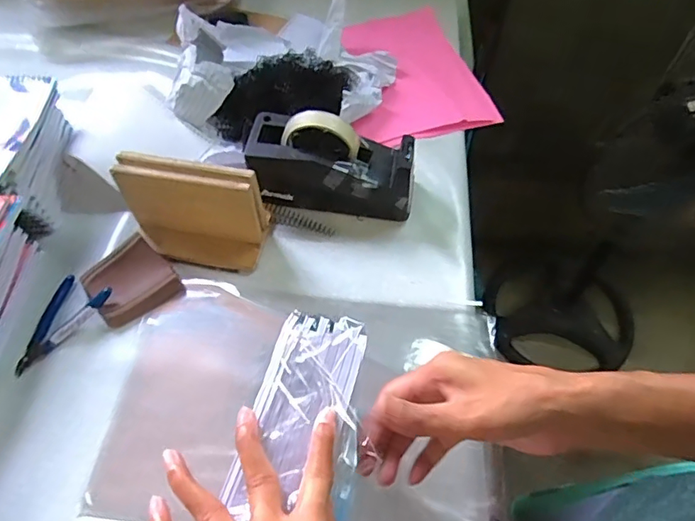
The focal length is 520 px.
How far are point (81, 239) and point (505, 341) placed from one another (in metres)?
1.19

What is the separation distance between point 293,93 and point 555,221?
115.5cm

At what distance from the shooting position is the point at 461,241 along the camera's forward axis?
0.66 m

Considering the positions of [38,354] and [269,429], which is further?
[38,354]

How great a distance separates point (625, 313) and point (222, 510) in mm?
1498

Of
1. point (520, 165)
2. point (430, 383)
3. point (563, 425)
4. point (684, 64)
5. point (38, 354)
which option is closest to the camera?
point (563, 425)

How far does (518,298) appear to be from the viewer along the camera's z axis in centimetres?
150.6

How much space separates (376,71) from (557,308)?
0.99m

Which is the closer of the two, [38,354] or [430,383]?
[430,383]

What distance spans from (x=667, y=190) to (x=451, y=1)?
0.55 metres

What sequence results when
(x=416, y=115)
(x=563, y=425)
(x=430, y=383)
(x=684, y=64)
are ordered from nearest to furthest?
1. (x=563, y=425)
2. (x=430, y=383)
3. (x=416, y=115)
4. (x=684, y=64)

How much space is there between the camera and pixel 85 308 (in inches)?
22.76

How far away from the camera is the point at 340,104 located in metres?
0.71

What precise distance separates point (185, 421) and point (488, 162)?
128.2cm

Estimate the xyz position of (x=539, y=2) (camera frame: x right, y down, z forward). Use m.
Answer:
(0.459, -0.617, 1.232)

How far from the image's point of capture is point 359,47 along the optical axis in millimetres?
839

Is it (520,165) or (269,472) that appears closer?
(269,472)

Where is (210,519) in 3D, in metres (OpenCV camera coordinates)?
(-0.076, 0.145, 0.288)

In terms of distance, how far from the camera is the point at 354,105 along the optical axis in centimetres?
71.4

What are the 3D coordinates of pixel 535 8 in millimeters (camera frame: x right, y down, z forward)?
(453, -608, 1245)

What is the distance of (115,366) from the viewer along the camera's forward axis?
57.4 centimetres

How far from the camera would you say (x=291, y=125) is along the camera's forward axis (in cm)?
60.1

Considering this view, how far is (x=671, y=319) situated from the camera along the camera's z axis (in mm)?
1481
